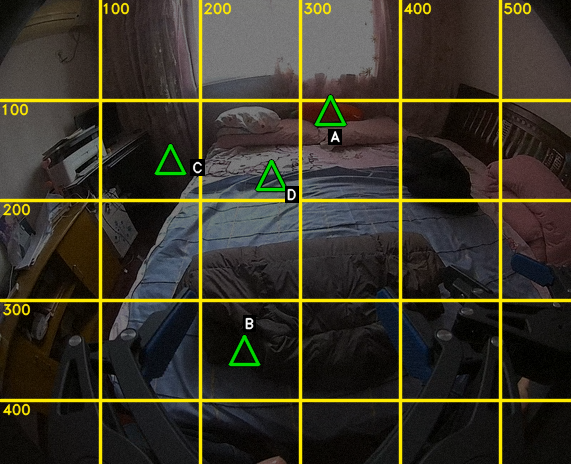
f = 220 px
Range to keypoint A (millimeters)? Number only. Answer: 1446
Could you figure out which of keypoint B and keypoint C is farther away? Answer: keypoint C
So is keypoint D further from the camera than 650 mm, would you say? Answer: Yes.
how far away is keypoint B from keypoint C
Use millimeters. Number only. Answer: 1780
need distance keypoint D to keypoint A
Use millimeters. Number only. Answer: 860
